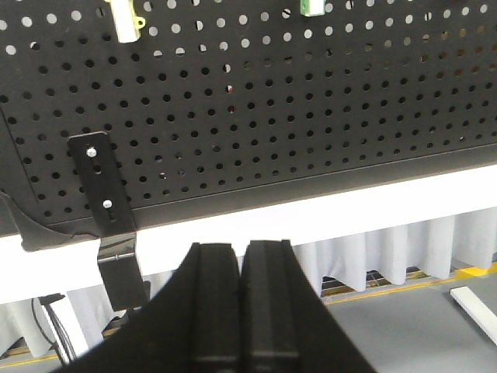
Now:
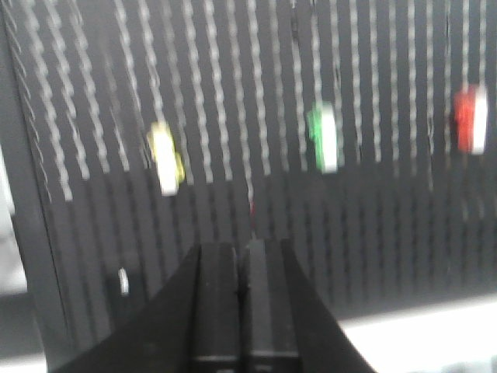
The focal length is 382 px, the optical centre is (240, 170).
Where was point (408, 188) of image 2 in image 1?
[402, 38]
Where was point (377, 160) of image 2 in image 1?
[369, 4]
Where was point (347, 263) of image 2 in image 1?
[329, 124]
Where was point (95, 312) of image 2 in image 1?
[63, 181]
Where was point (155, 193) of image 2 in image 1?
[114, 47]
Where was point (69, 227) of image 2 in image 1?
[19, 88]
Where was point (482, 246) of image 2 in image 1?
[472, 104]
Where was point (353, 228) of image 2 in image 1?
[338, 86]
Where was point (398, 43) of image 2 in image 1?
out of view
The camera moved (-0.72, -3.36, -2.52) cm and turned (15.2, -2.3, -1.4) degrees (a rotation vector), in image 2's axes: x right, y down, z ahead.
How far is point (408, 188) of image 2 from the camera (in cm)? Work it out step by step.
Match in image 1: (402, 38)
Lens distortion: small
Corrected for the turn = (402, 38) rotated by (-15.2, 2.3, 1.4) degrees = (413, 147)
Parallax in y = 147 - 188 = -41 px
Pixels from centre = 147 - 170 = -23 px
Depth = (focal length * move down - pixels from centre * move ahead) / parallax = (382 * (-3.36) - (-23) * (-2.52)) / (-41) = (-1283.52 - 57.96) / (-41) = -1341.48 / (-41) = 32.7 cm
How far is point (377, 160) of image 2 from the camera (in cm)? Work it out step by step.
Match in image 1: (369, 4)
Lens distortion: small
Corrected for the turn = (369, 4) rotated by (-15.2, 2.3, 1.4) degrees = (379, 116)
Parallax in y = 116 - 160 = -44 px
Pixels from centre = 116 - 170 = -54 px
Depth = (focal length * move down - pixels from centre * move ahead) / parallax = (382 * (-3.36) - (-54) * (-2.52)) / (-44) = (-1283.52 - 136.08) / (-44) = -1419.6 / (-44) = 32.3 cm
